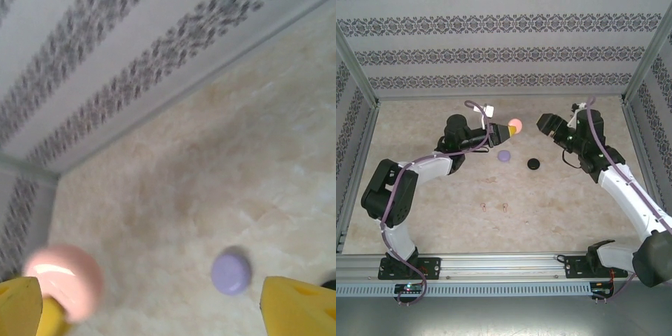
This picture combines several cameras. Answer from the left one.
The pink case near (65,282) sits 8 centimeters from the gripper's fingertips.
